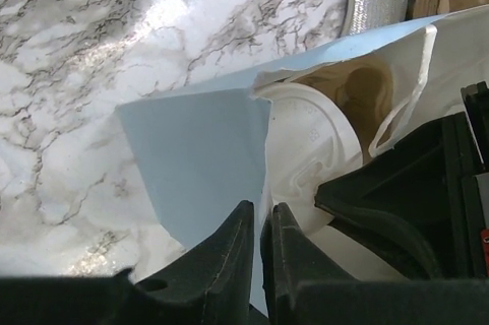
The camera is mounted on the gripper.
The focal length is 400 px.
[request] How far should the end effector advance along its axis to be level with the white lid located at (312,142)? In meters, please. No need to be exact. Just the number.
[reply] 0.07
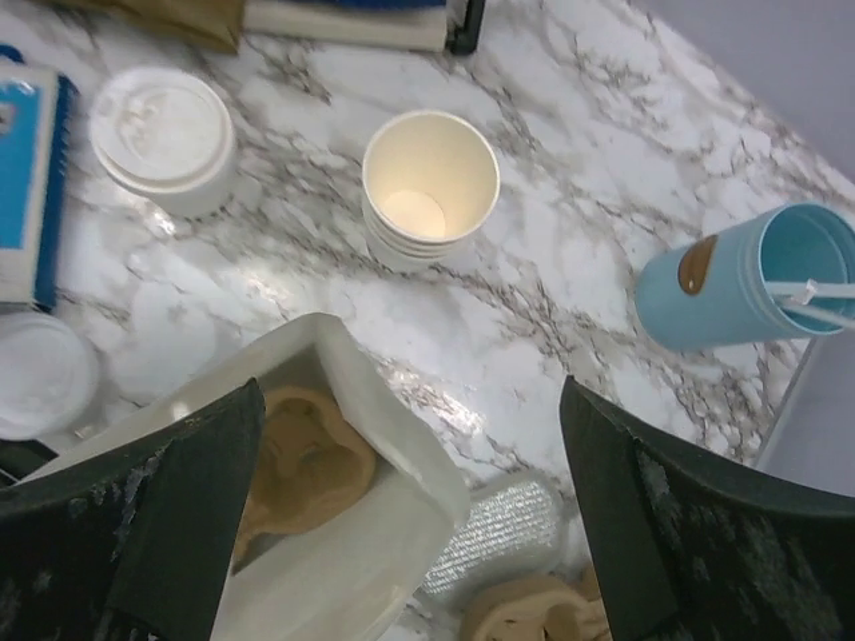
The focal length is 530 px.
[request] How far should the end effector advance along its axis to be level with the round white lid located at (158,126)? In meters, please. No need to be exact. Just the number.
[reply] 0.24
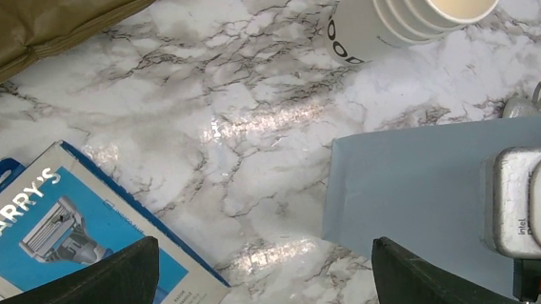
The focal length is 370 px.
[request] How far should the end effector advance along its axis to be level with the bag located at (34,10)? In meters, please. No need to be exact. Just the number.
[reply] 0.19
